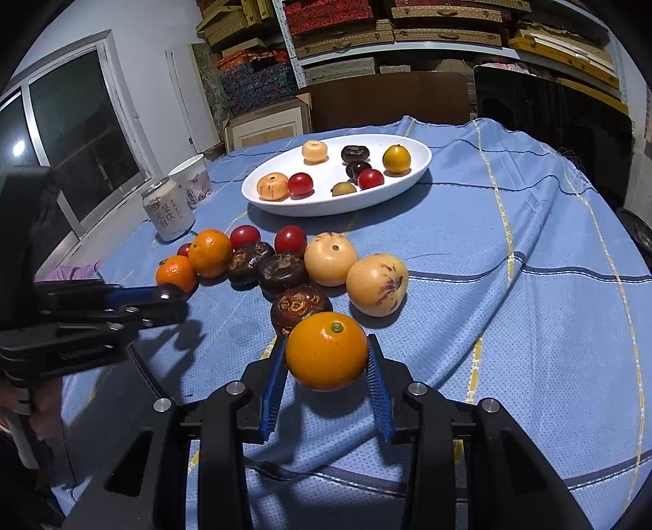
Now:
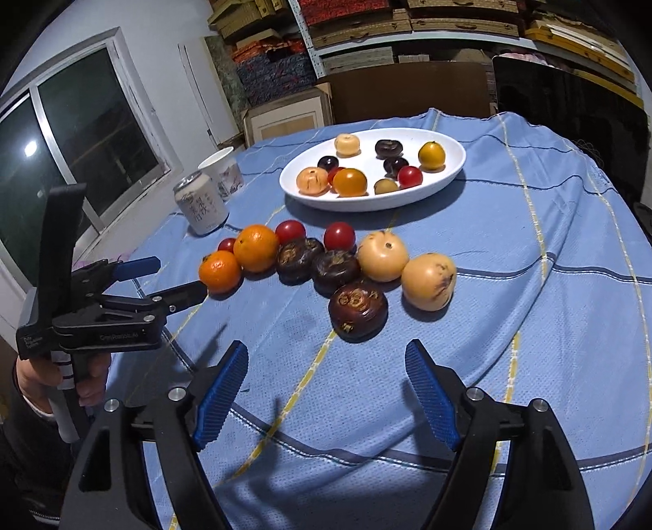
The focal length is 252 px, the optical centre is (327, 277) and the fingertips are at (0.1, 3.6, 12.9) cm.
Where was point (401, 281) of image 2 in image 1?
[347, 285]
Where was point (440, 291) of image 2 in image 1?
[386, 294]
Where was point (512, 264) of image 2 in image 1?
[476, 266]
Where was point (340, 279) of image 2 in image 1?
[284, 283]
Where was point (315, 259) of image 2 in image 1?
[262, 263]
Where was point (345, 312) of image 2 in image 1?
[285, 316]
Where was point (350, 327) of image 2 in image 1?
[288, 333]
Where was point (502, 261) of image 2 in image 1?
[465, 263]
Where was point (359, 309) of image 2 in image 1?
[298, 314]
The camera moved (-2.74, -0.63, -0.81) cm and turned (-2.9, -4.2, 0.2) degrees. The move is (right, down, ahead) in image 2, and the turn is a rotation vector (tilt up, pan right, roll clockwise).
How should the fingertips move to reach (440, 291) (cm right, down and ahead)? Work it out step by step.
Match in image 1: (386, 294)
Lens distortion: too large to triangulate
Depth by eye ≈ 14.8 cm
Right of the camera ≈ 7.2 cm
Down from the camera ≈ 0.9 cm
From the fingertips = (right, down, depth) - fingertips = (7.2, 0.9, 14.8) - (0.1, 3.6, 12.9) = (7.1, -2.7, 1.9) cm
Between the fingers? no
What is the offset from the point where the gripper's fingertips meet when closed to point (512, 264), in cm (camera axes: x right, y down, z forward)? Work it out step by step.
Match in image 1: (476, 266)
Lens distortion: too large to triangulate
Depth by eye ≈ 17.1 cm
Right of the camera ≈ 15.6 cm
Down from the camera ≈ -1.1 cm
From the fingertips = (right, down, depth) - fingertips = (15.6, -1.1, 17.1) - (0.1, 3.6, 12.9) = (15.5, -4.7, 4.2) cm
Between the fingers? no
